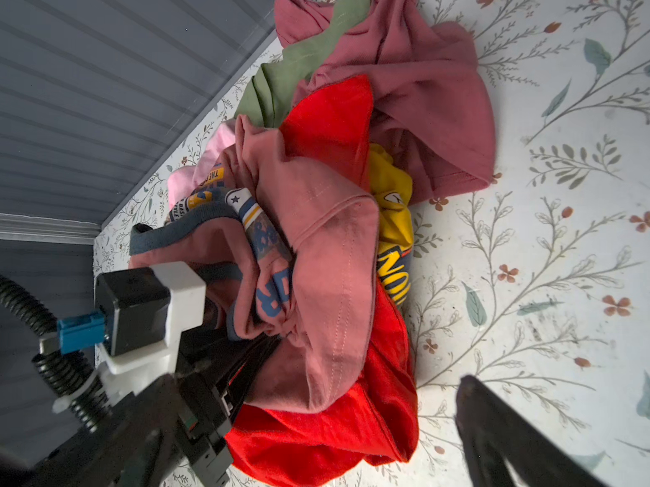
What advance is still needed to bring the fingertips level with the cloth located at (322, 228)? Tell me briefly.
Still 0.115 m.
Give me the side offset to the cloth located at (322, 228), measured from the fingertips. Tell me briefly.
My estimate is 0.005 m right.
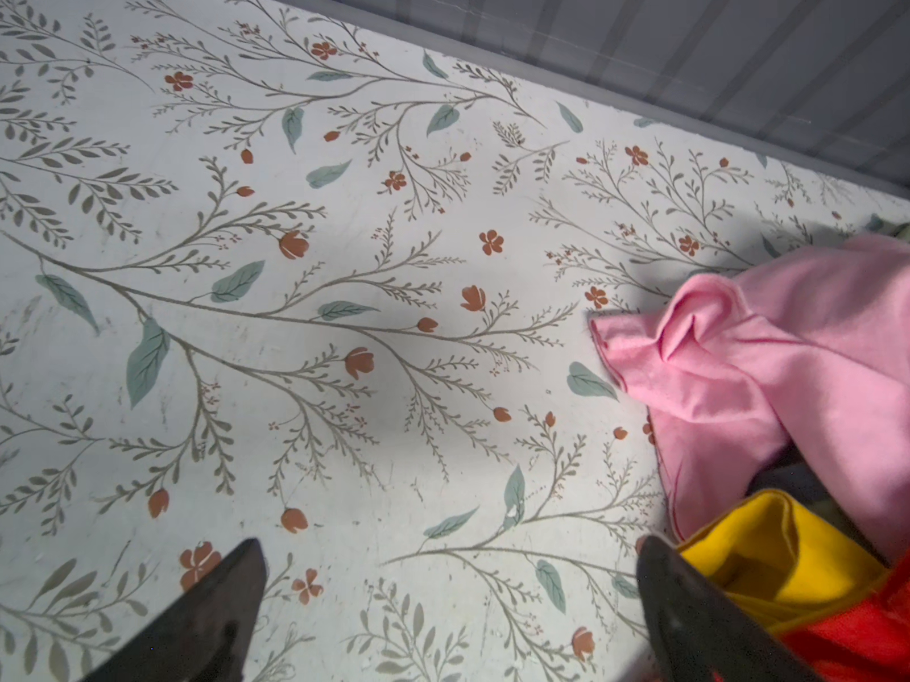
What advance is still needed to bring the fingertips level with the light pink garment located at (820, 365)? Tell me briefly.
Still 0.081 m.
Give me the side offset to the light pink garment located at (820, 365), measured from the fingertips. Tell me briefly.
My estimate is 0.164 m right.
